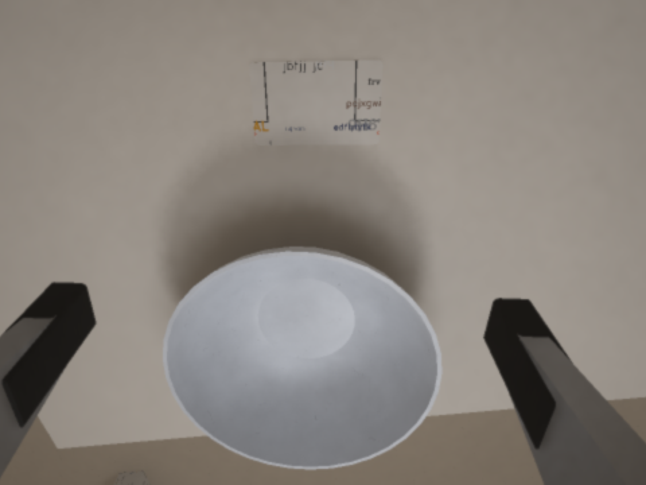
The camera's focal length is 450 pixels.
Query: What's the distance from my viewpoint to the bowl at column 302, row 359?
Result: about 39.0 cm
Query: What's the distance from my viewpoint to the point at column 172, row 271?
Result: about 36.0 cm
Query: What's the distance from my viewpoint to the point at column 563, row 116?
Result: about 29.9 cm
